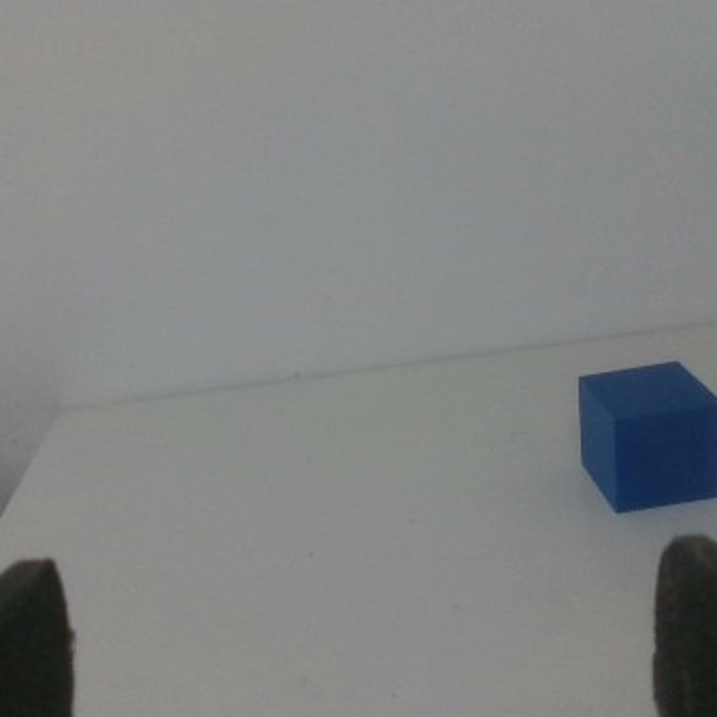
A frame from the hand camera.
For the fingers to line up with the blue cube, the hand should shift 13.3 cm right.
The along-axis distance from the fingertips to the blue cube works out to 28.6 cm.
